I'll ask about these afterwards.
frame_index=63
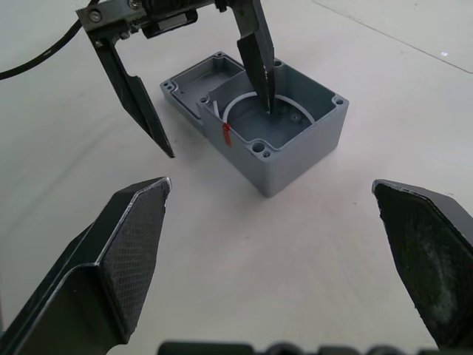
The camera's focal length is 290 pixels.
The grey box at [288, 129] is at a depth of 23.3 cm.
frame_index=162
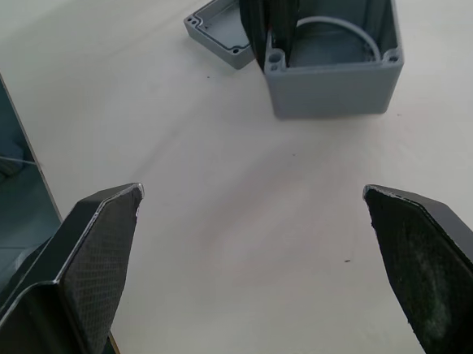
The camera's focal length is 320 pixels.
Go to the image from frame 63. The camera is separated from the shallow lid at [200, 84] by 28.4 cm.
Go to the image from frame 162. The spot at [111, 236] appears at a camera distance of 7.7 cm.
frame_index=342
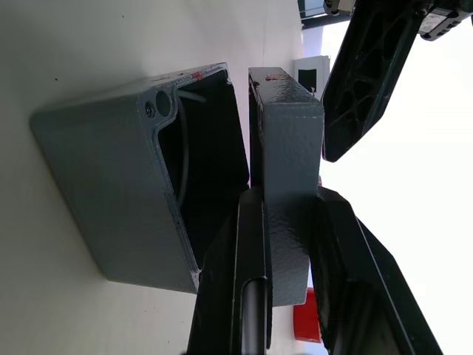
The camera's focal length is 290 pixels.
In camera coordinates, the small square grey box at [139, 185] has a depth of 8.8 cm.
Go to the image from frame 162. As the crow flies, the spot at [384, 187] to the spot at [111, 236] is 7.9 cm.
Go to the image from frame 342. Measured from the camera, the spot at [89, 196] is 9.3 cm away.
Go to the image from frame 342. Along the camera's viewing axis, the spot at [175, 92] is 9.4 cm out.
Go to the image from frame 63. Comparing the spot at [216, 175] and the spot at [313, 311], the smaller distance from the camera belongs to the spot at [313, 311].
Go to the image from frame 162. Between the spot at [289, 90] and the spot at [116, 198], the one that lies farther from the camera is the spot at [289, 90].
